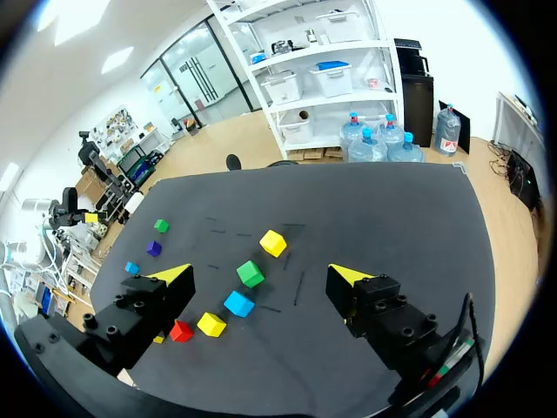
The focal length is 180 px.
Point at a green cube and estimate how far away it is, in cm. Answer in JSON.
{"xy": [250, 274], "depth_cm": 27.4}
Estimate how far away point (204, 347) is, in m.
0.23
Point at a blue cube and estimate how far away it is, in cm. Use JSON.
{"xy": [238, 304], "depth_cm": 24.3}
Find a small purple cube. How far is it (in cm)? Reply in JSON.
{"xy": [153, 247], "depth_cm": 42.1}
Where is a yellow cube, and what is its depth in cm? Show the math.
Position in the image: (273, 243)
Edge pixels: (264, 235), (282, 250)
Size in the image = √((282 − 264)² + (250 − 235)²) = 23 px
Real size ≈ 4.0 cm
Distance from the camera = focal length × real size ÷ size in the image = 180 × 4.0 ÷ 23 = 31.3 cm
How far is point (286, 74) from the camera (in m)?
1.19
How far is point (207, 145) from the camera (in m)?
3.09
